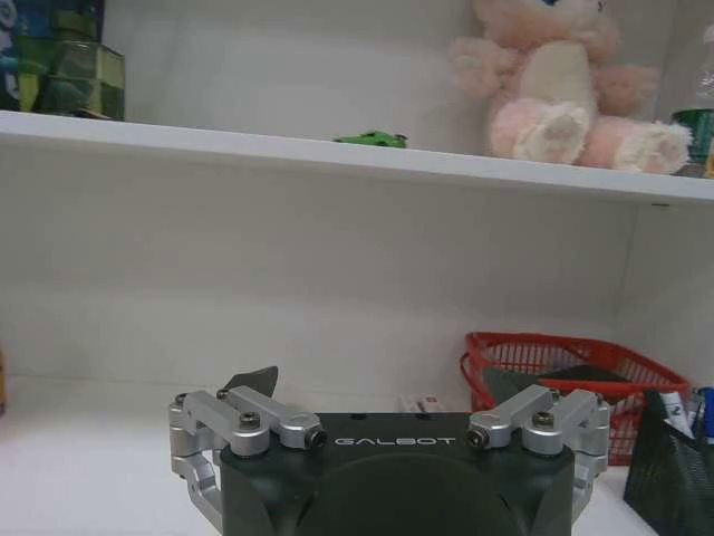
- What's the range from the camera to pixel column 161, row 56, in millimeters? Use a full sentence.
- The camera is separated from pixel column 161, row 56 by 579 millimeters.
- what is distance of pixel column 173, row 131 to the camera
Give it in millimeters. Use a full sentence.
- In this image, the depth of pixel column 173, row 131 is roughly 378 millimeters.
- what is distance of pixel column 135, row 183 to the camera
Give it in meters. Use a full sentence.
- The estimated depth of pixel column 135, row 183 from the camera is 0.603 meters.
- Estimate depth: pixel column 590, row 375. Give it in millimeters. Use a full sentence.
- Looking through the camera, pixel column 590, row 375 is about 630 millimeters away.
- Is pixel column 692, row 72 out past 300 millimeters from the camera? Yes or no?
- Yes.
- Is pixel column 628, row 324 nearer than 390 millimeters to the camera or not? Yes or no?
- No.
